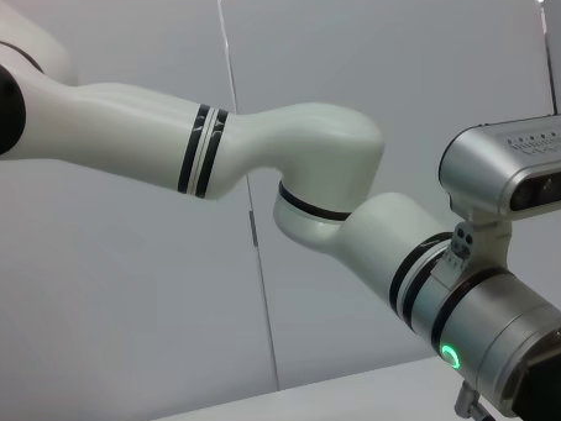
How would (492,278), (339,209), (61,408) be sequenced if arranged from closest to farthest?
1. (492,278)
2. (339,209)
3. (61,408)

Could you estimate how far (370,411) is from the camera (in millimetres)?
741

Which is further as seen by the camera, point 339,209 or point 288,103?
point 288,103

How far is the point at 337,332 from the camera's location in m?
0.908

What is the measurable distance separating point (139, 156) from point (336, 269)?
45.5 centimetres

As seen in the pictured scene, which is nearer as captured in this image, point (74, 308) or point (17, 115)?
point (17, 115)

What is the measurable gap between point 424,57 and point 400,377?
38.7 cm

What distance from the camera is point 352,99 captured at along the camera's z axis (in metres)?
0.904

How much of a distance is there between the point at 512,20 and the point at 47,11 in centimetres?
55.5

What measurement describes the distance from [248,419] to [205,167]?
374mm

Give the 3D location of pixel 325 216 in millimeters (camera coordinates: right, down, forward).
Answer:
(32, 4, 522)

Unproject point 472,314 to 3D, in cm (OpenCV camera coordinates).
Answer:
(10.9, 5.9, 42.3)

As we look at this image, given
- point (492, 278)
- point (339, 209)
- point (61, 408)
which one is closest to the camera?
point (492, 278)

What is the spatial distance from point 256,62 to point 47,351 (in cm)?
40.3

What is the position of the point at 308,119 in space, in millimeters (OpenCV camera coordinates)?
(19, -62, 505)

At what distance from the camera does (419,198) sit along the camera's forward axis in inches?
36.13

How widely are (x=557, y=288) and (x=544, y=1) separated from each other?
0.365m

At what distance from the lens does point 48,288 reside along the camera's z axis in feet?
2.781

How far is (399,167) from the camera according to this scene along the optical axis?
91.4 centimetres

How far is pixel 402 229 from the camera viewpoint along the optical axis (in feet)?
1.597

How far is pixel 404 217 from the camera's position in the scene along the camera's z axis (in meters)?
0.495

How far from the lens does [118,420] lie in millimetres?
858

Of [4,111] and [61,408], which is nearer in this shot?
[4,111]
